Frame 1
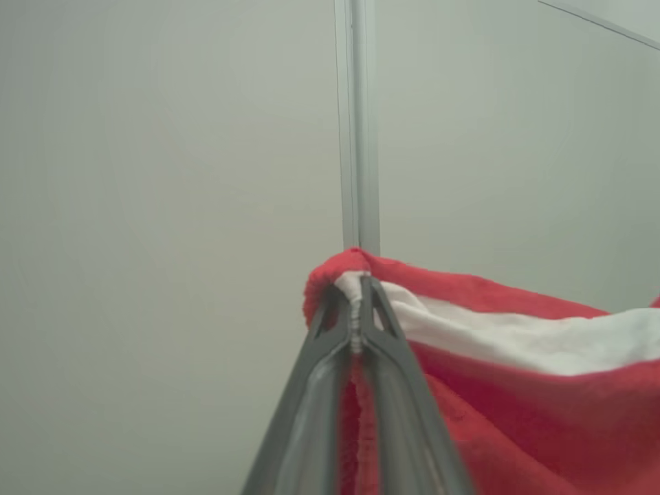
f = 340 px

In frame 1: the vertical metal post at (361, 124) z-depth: 56.7 cm.
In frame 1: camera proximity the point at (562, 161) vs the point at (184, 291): The point at (184, 291).
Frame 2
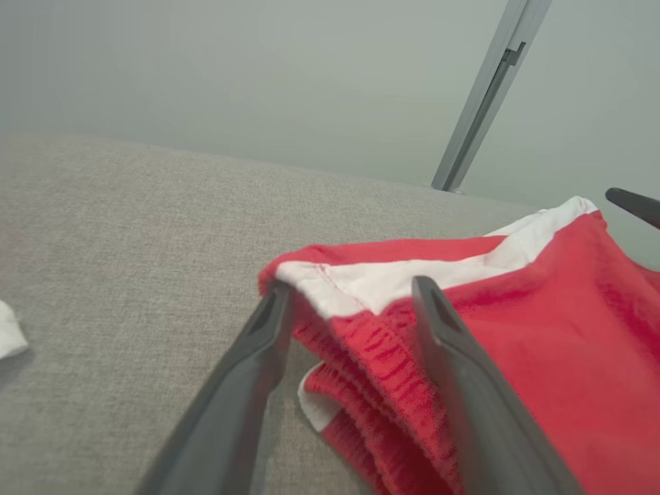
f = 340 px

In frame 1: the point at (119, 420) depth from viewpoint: 45.7 cm.
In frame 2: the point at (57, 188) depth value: 21.0 cm.
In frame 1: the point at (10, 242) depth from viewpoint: 41.0 cm.
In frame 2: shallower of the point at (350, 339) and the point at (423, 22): The point at (350, 339).
